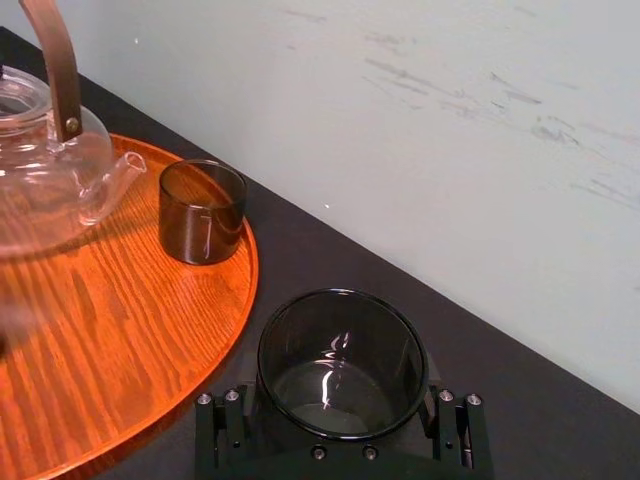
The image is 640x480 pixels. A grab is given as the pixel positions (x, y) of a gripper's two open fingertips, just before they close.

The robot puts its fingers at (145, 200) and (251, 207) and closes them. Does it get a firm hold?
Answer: Yes

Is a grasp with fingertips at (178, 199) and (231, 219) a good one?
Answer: No

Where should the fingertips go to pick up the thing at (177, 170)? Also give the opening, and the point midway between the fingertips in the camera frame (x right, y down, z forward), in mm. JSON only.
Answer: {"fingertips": [[143, 203], [254, 218]], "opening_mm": 87, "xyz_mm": [-98, -28, 318]}

